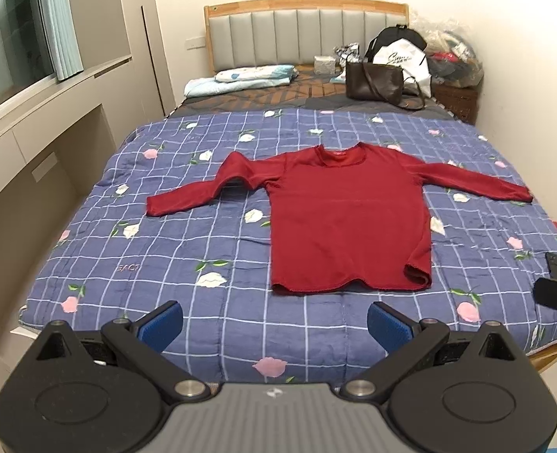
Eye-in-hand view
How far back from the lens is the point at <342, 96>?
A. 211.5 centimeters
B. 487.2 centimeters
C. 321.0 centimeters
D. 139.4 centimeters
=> D
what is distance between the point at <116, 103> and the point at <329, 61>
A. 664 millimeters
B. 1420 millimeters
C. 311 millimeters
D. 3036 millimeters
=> B
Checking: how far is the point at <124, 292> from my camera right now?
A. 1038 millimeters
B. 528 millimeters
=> B
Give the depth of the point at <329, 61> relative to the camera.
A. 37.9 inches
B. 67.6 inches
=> B
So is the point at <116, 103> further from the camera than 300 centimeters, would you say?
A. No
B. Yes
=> A
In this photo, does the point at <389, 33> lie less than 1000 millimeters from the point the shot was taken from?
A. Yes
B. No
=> B
